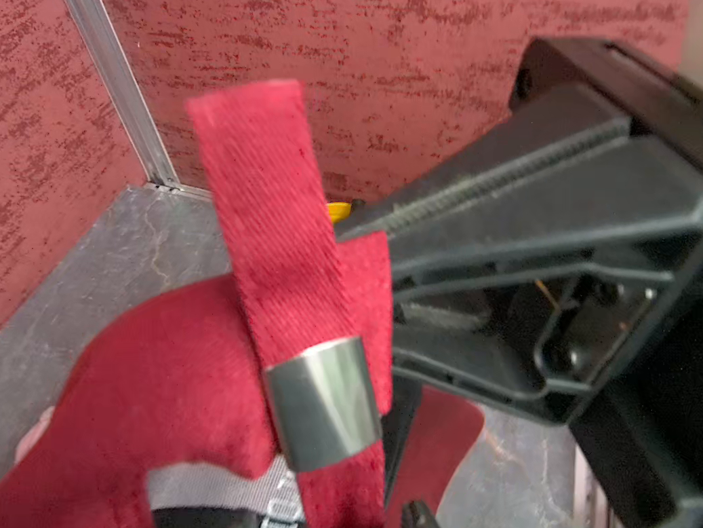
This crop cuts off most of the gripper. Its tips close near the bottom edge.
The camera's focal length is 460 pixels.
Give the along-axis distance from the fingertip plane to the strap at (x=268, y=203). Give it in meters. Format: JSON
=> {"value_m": 0.009}
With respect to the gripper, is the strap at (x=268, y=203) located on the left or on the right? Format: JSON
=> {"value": "left"}
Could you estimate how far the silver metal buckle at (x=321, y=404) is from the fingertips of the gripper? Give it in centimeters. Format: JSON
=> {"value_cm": 3.3}
